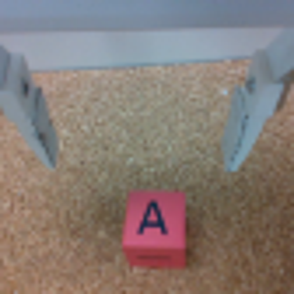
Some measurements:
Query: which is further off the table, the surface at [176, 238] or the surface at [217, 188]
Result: the surface at [176, 238]
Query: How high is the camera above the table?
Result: 22.7 cm
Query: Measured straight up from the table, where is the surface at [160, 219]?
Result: 3.5 cm
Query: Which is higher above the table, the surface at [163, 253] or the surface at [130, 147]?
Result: the surface at [163, 253]
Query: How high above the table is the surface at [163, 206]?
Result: 3.5 cm
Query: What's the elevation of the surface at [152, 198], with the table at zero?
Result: 3.5 cm
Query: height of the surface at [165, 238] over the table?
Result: 3.4 cm
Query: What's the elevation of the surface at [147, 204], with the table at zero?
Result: 3.5 cm
